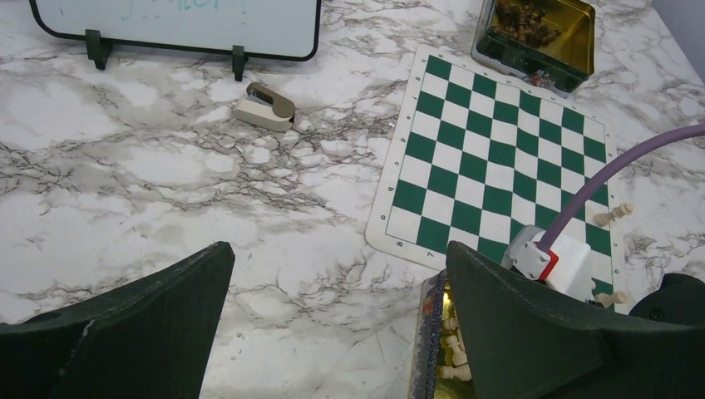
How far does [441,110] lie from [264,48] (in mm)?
242

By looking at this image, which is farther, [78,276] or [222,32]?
[222,32]

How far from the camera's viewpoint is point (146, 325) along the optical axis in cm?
8.6

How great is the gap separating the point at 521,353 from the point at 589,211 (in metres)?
0.483

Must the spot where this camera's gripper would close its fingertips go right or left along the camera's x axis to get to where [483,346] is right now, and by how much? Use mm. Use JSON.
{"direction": "right", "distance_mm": 46}

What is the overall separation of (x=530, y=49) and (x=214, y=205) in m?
0.474

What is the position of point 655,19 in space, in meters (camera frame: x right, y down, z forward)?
(0.605, -0.373, 0.720)

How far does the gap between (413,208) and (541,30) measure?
412 mm

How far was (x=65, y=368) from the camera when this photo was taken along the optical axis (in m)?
0.062

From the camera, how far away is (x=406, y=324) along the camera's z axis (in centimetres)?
36.9

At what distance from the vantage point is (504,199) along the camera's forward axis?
45.6 cm

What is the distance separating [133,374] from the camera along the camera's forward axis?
0.081 metres

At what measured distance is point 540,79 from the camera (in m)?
0.541

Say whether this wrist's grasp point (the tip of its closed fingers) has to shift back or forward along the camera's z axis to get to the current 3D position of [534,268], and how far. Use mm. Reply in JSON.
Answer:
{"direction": "forward", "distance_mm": 75}

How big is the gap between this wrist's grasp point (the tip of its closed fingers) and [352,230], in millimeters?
247

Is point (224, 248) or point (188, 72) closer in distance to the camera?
point (224, 248)

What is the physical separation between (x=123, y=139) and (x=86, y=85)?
8.3 centimetres

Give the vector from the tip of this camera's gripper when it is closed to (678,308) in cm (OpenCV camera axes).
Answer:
(15.3, 2.8, 1.1)

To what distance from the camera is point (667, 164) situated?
55.5 cm

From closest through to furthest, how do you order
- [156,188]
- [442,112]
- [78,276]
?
[78,276] < [156,188] < [442,112]

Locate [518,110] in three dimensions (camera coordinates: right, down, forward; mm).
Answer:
(238, -136, 524)

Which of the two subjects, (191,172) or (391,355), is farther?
(191,172)

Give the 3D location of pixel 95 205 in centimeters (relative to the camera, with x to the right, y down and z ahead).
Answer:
(-25.5, 0.2, 34.8)

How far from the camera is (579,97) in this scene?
1.874 feet

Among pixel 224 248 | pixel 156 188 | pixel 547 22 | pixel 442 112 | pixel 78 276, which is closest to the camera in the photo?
pixel 224 248

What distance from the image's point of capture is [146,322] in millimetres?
86

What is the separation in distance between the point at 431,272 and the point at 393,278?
4.5 centimetres
